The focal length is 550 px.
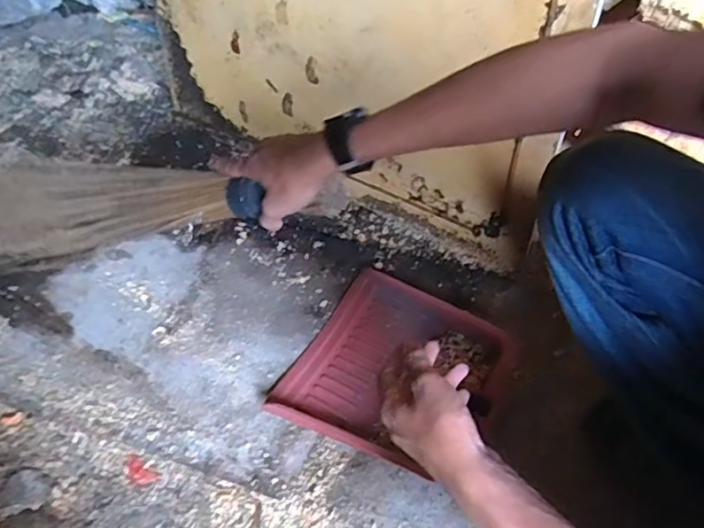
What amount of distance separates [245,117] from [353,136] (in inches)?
25.22

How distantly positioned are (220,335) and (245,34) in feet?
1.632

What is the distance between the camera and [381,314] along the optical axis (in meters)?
0.836

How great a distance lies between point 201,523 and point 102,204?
1.353 feet

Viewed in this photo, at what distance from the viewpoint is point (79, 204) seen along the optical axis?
0.696 metres

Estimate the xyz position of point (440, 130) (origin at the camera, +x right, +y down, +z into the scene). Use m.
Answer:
(0.071, -0.105, 0.432)

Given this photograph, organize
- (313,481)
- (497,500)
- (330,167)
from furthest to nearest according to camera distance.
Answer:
(313,481) > (330,167) > (497,500)

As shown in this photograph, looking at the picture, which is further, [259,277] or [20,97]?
[20,97]

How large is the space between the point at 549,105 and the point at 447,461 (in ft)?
0.831

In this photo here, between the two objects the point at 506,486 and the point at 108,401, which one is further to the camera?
the point at 108,401

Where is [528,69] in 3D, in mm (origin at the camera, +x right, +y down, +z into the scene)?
(123, -135, 374)

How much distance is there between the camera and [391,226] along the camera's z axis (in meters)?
0.945

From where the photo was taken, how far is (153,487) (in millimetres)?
746

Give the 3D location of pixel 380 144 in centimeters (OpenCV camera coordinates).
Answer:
(2.5, -9.9, 45.7)

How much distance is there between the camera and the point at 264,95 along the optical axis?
38.60 inches

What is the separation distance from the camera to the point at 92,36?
1.402m

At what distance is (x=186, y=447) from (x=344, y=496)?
22.5 centimetres

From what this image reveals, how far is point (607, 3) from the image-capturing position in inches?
24.04

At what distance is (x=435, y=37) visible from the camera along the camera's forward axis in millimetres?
717

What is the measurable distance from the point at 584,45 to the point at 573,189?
0.119 meters

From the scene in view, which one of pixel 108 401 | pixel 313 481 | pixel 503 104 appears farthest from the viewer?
pixel 108 401

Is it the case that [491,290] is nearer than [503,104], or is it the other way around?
[503,104]

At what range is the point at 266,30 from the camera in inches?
35.62
